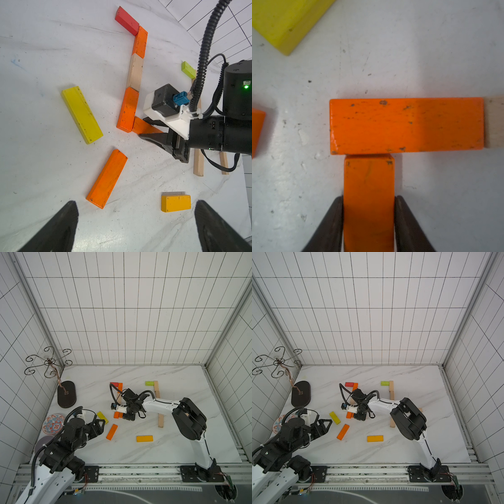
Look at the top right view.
The alignment correction needed for the long orange block near (406, 126) in the tool frame is 2 cm right and 5 cm up.
Counting only the direction the gripper points, the long orange block near (406, 126) is ahead of the jaw tips by 1 cm.
